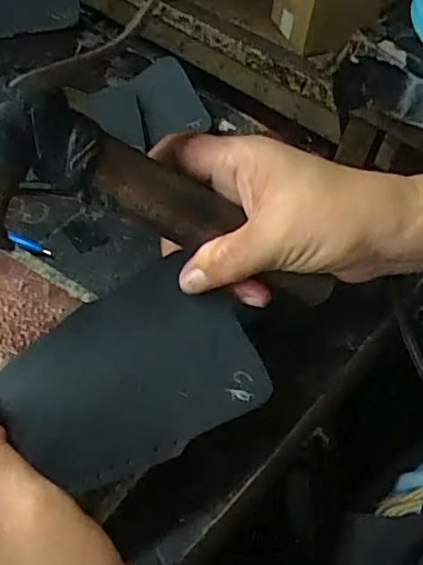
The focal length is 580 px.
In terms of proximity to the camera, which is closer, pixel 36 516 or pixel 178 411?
pixel 36 516

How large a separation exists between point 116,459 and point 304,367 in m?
0.12

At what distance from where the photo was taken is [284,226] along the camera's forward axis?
261mm

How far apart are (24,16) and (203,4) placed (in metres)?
0.65

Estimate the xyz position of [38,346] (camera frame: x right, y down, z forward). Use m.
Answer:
(-0.079, 0.029, 0.262)

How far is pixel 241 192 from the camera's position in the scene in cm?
27.5

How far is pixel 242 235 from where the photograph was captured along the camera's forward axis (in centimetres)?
26.4

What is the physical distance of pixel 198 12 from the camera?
3.561 feet

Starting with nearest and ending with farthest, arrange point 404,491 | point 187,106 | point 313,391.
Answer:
1. point 313,391
2. point 404,491
3. point 187,106

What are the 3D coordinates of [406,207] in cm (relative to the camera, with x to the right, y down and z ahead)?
(8.8, -3.4, 26.9)

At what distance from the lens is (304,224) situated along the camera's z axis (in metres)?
0.26

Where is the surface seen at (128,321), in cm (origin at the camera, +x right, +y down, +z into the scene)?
(-3.9, 1.9, 27.3)

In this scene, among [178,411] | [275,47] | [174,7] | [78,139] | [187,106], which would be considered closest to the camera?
[78,139]

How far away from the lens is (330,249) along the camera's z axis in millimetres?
261

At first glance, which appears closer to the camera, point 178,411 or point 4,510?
point 4,510

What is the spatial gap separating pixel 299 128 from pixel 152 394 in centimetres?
85.1

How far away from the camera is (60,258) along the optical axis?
14.19 inches

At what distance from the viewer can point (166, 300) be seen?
278 millimetres

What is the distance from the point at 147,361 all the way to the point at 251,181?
0.10 meters

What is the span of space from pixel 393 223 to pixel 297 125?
2.654 feet

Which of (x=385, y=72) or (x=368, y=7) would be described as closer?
(x=385, y=72)

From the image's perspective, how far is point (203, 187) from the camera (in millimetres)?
278

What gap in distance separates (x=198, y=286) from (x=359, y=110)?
0.56 meters
